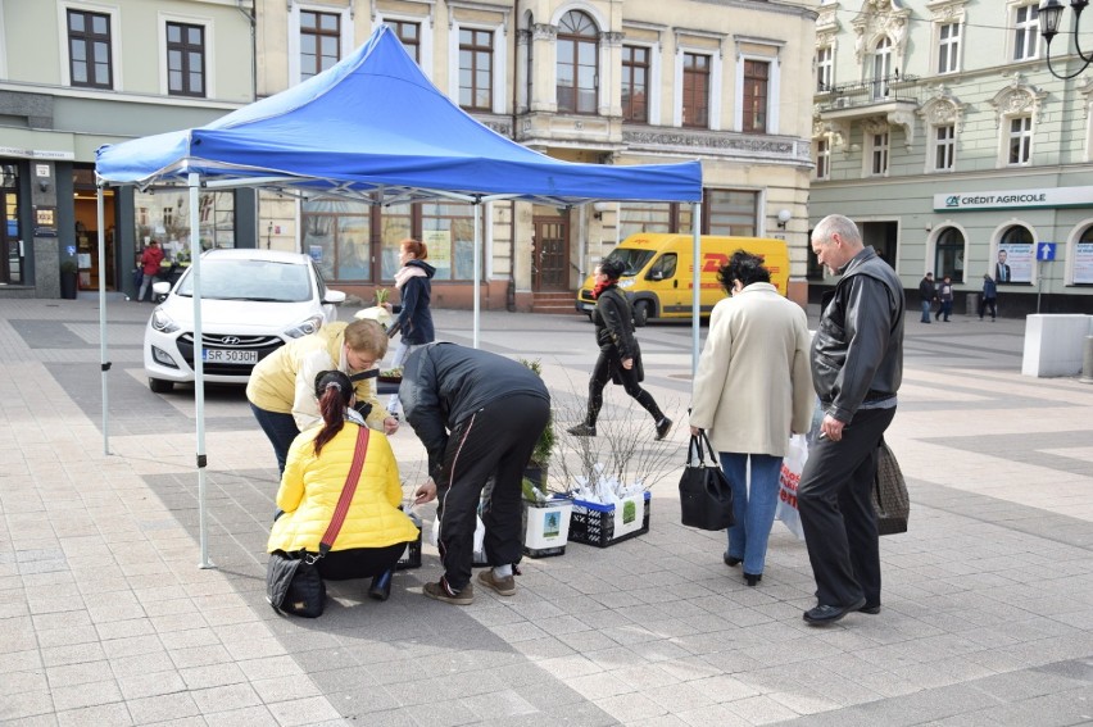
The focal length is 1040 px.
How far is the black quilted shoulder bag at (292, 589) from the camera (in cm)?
486.7
